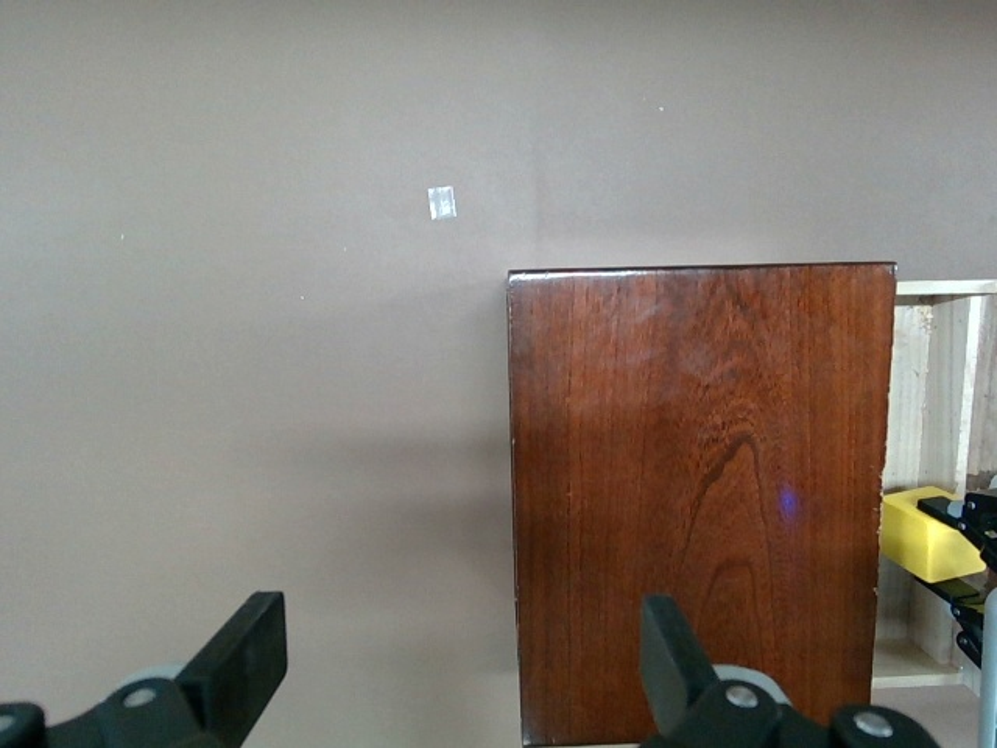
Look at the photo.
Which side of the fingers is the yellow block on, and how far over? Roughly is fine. 13 inches to the right.
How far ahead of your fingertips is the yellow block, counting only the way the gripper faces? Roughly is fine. 11 inches.
